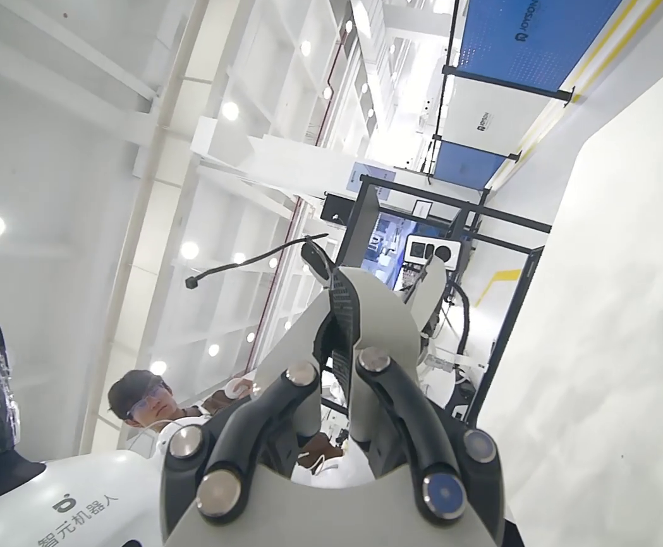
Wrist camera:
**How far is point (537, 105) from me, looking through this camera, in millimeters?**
2230 mm

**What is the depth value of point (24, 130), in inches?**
77.8 in

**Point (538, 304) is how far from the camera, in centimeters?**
51.1 cm

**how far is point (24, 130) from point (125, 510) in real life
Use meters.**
2.751 m

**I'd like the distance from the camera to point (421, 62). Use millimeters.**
4876 mm

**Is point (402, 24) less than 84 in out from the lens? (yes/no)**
no

